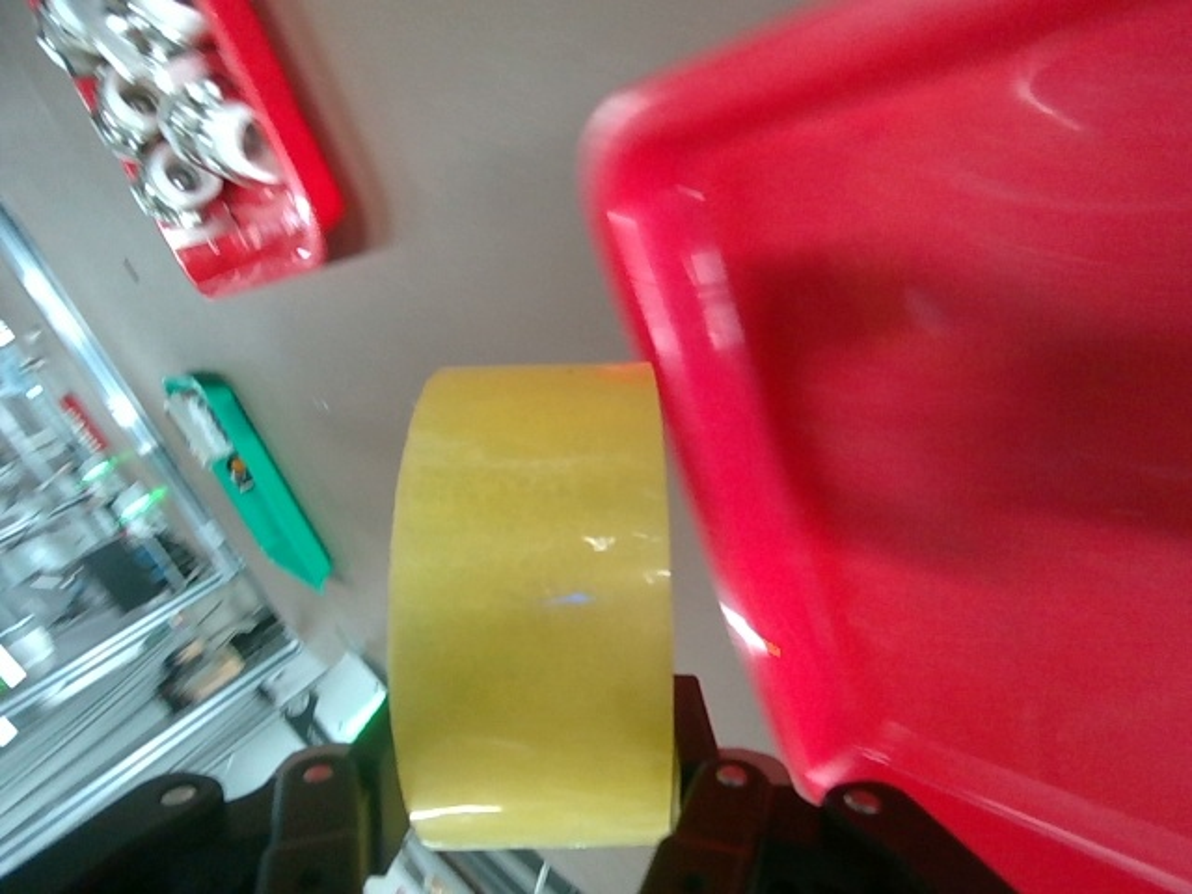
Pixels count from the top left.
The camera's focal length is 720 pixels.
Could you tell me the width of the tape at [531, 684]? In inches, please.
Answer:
2 in.
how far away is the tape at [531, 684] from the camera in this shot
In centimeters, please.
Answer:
12 cm.
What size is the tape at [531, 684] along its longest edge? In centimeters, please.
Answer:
9 cm.
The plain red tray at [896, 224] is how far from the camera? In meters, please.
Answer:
0.20 m.
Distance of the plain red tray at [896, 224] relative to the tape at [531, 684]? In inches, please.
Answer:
6 in.
